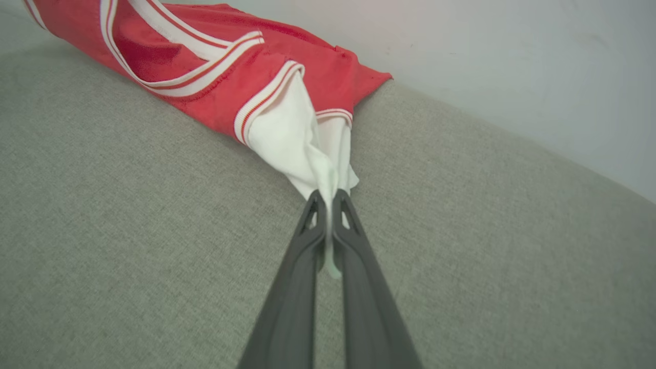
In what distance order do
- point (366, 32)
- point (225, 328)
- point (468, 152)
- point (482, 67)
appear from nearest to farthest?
point (225, 328)
point (468, 152)
point (482, 67)
point (366, 32)

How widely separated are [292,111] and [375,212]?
0.101 metres

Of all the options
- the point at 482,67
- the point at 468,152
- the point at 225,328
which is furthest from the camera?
the point at 482,67

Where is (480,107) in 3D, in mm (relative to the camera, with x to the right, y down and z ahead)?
(285, -135, 457)

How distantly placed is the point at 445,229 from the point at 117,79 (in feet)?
1.141

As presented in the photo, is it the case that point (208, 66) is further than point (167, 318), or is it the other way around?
point (208, 66)

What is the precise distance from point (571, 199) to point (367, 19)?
1.354ft

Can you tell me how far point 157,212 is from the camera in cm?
17.9

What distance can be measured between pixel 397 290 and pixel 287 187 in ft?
0.357

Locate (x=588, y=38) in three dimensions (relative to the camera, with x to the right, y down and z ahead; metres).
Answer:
(0.356, -0.193, 0.317)

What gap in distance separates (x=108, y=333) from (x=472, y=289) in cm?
23.4

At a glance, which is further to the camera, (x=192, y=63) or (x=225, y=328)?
(x=192, y=63)

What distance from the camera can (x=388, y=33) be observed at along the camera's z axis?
1.476 feet

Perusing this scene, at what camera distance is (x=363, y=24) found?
0.461m

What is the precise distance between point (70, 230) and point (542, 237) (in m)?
0.362

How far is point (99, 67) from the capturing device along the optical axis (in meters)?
0.263

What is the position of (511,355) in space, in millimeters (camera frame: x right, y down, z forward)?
(118, 112, 153)

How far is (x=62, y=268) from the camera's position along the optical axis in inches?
6.14

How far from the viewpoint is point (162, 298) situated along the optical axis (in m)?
0.152

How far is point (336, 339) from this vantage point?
0.148 meters

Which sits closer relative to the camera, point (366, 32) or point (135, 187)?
point (135, 187)

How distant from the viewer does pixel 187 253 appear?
0.545 ft

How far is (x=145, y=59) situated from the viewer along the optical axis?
0.224m
